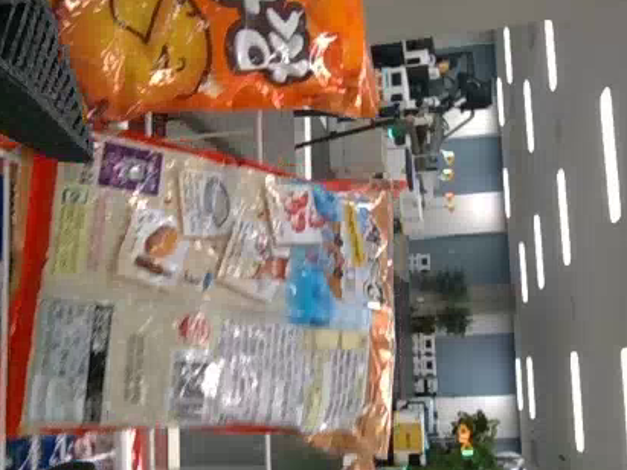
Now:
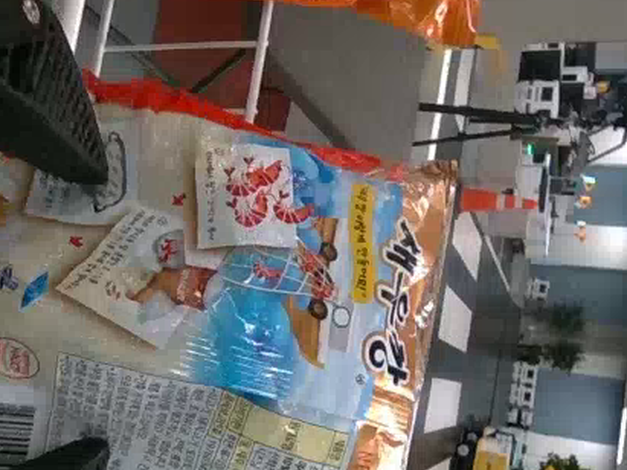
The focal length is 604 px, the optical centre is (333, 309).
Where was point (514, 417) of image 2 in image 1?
[421, 386]
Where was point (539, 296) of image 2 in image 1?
[422, 269]
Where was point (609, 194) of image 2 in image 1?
[468, 164]
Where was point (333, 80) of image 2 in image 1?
hidden
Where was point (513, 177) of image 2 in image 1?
[381, 162]
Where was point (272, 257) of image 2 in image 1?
[313, 248]
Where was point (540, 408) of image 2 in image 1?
[443, 373]
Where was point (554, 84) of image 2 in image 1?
[401, 69]
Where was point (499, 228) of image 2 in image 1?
hidden
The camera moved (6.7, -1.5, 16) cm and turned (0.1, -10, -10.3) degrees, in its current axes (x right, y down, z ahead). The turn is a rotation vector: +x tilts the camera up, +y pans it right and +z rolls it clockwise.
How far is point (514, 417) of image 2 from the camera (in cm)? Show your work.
Match in image 1: (421, 386)
Lens distortion: small
With the camera's turn undone = (421, 386) rotated by (-0.1, 10, 10.3) degrees = (516, 415)
Disparity in x = 516 - 514 = 2 px, too small to triangulate
Depth by eye ≈ 826.3 cm
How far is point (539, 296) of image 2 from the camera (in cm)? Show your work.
Match in image 1: (422, 269)
Lens distortion: small
With the camera's turn undone = (422, 269) rotated by (-0.1, 10, 10.3) degrees = (539, 295)
Disparity in y = 295 - 296 = -1 px, too small to triangulate
Depth by eye ≈ 824.4 cm
